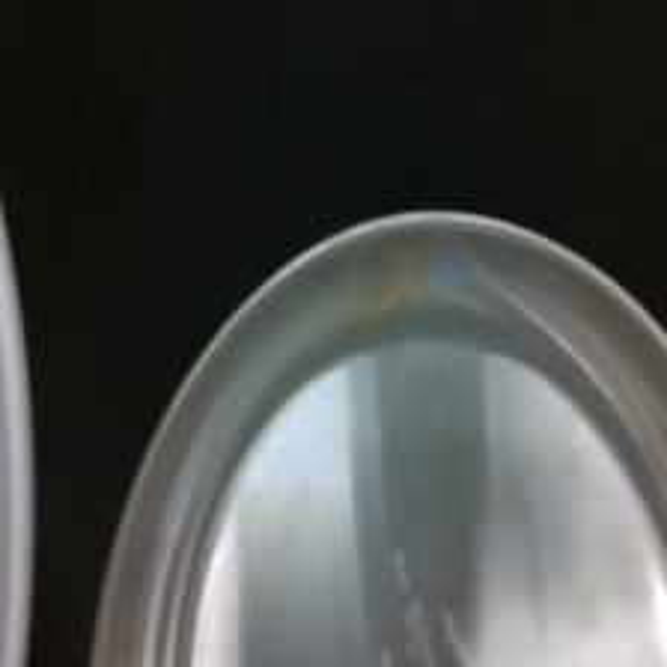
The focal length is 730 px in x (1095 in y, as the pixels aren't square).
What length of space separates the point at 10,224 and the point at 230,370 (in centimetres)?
6.4

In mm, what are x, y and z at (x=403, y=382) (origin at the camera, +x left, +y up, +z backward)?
(-15, -8, -188)

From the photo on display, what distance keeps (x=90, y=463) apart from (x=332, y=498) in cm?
6.3

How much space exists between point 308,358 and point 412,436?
0.098 feet

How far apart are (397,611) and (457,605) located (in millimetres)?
15

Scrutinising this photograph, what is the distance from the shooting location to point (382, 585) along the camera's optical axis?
186 mm

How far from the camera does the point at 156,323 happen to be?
19.2 cm

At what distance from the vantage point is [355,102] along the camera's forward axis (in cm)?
19.3

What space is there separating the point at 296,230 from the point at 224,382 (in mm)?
32

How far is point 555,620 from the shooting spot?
0.185 meters

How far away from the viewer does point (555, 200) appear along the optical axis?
19.0 centimetres

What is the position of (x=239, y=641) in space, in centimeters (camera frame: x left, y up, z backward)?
(2.6, -5.2, -18.6)

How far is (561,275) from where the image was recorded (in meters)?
0.184

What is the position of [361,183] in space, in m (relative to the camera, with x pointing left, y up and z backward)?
(-0.005, 0.027, -0.192)

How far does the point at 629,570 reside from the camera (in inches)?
7.29

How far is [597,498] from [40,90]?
161 mm

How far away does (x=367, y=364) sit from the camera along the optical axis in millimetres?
189

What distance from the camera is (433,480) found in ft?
0.615
